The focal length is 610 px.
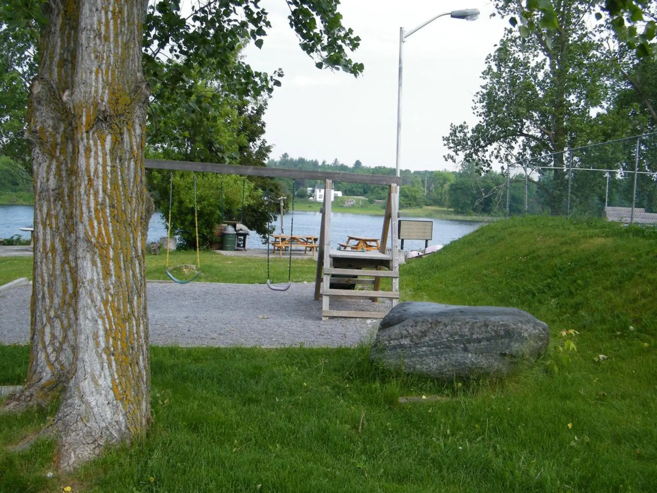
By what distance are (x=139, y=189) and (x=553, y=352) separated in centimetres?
389

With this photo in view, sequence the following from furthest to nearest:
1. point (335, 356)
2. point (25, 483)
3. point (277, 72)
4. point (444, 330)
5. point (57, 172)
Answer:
1. point (277, 72)
2. point (335, 356)
3. point (444, 330)
4. point (57, 172)
5. point (25, 483)

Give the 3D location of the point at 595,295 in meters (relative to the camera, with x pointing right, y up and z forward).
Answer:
(3.42, -0.63, 7.65)

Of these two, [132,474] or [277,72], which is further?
[277,72]

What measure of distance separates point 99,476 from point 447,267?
10.7 metres

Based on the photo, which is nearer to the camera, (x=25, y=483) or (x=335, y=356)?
(x=25, y=483)

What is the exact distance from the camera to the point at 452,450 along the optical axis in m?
3.87

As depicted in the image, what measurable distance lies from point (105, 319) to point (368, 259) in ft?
22.4

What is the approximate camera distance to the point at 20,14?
450 cm

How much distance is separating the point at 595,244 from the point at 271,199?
21.9m

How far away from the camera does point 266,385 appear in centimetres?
512

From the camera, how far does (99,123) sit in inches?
142

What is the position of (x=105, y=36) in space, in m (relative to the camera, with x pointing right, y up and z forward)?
(-1.32, 1.24, 3.67)

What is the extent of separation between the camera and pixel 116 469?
3383 millimetres

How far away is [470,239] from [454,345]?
34.7ft

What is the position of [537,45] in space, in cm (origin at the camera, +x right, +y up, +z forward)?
(818, 782, 2360)

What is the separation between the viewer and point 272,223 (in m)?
34.2

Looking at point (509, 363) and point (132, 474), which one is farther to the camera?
point (509, 363)

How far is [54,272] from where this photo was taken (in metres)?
4.43

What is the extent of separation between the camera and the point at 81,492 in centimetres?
322

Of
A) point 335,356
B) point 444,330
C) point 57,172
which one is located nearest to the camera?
point 57,172

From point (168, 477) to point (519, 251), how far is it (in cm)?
920

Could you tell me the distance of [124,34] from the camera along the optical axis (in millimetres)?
3767
